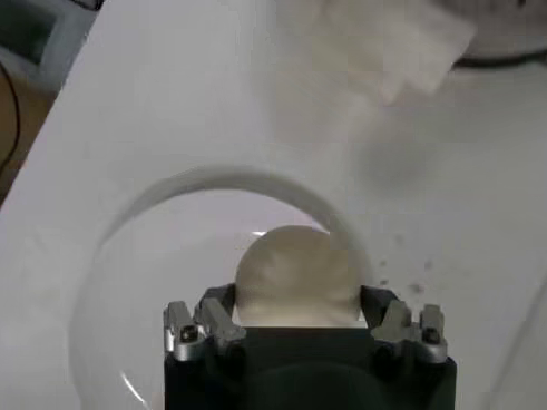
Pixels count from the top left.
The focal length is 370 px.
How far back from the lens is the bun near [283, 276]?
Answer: approx. 22.1 cm
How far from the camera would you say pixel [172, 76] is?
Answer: approx. 38.9 cm
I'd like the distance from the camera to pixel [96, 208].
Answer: approx. 39.1 cm
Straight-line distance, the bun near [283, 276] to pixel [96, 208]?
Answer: approx. 26.2 cm
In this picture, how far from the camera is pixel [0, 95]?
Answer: approx. 106.5 cm
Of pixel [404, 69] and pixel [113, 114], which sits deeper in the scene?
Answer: pixel [113, 114]
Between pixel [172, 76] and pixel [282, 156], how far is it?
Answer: approx. 14.5 cm
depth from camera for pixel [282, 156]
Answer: approx. 40.5 cm
